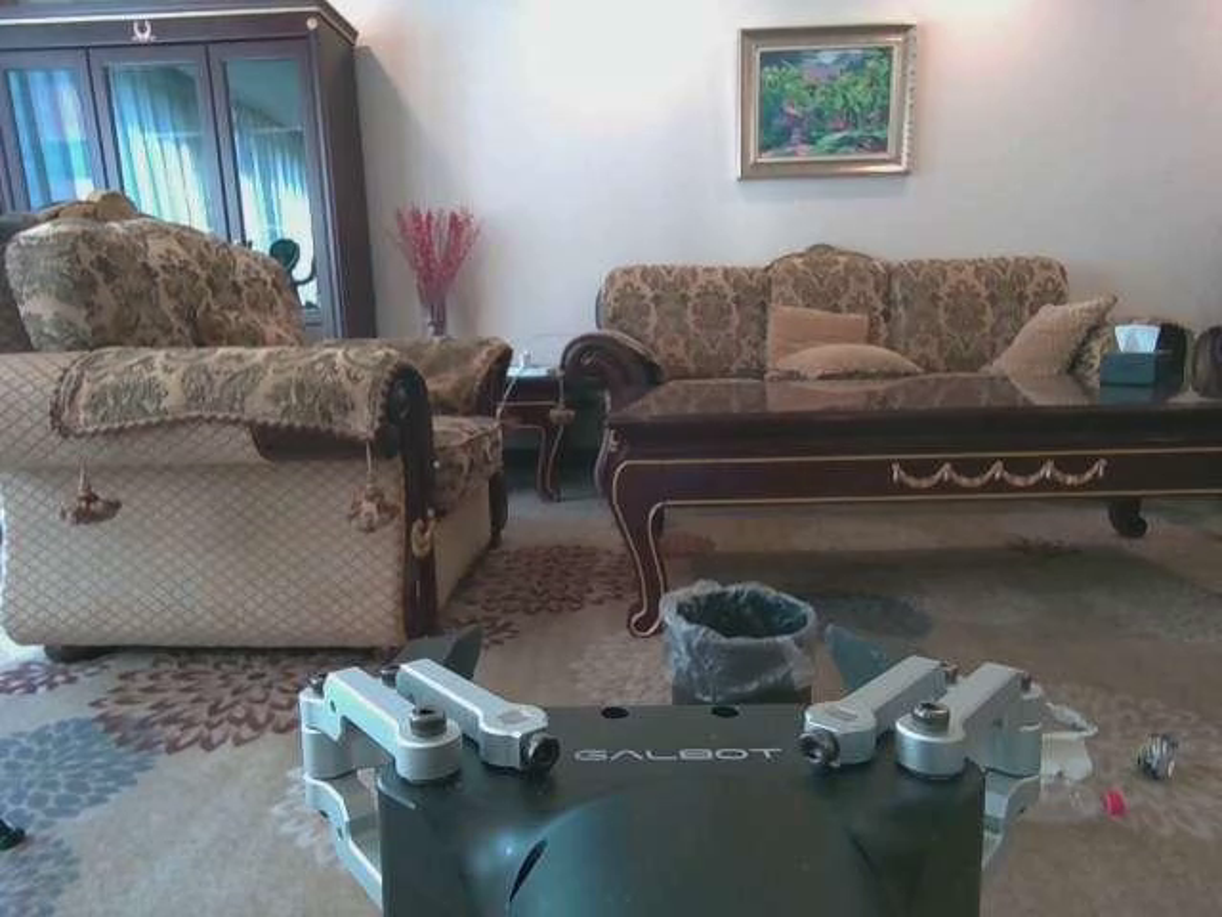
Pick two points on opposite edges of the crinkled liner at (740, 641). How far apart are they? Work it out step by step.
True span ≈ 21.7 cm
Endpoints: (665, 641), (814, 641)
Span in the image = 814 − 665 = 149 px
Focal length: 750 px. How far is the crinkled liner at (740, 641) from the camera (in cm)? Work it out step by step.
Depth = focal length × true span / span in the image = 750 × 21.7 / 149 = 109.2 cm
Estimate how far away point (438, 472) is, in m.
1.74
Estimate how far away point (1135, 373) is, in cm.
192.2
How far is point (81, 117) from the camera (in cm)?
330.4
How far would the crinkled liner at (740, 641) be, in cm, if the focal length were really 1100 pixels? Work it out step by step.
Depth = focal length × true span / span in the image = 1100 × 21.7 / 149 = 160.2 cm
